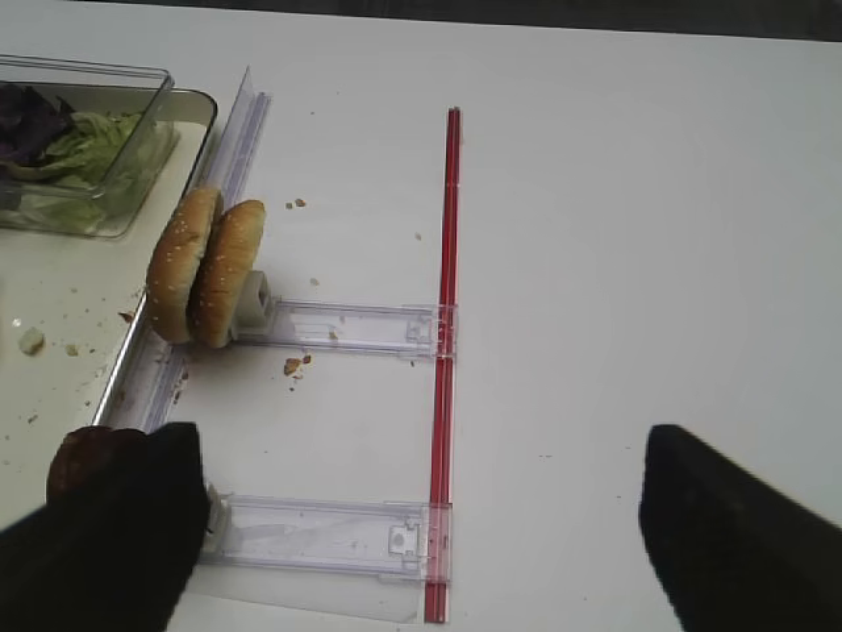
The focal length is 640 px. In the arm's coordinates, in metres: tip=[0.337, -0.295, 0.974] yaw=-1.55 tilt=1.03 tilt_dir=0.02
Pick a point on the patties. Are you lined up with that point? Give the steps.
Patties: pixel (83, 461)
Going straight down, the gripper lands: below the picture
Gap right in the picture ≈ -0.152 m
Gap up in the picture ≈ 0.073 m
Picture right, in the arm's axes = (cos(yaw), sin(yaw)) = (cos(-1.55), sin(-1.55)) = (0.021, -1.000)
Picture up, in the arm's axes = (-sin(yaw), cos(yaw)) = (1.000, 0.021)
Move = gap right × picture right + gap up × picture up = -0.152 × (0.021, -1.000) + 0.073 × (1.000, 0.021) = (0.070, 0.154) m
New position = tip + move = (0.337, -0.295) + (0.070, 0.154) = (0.407, -0.141) m
Length of the move = √(0.070² + 0.154²) = 0.169 m
Lined up (within 0.02 m)? 0.169 ≥ 0.02, so no
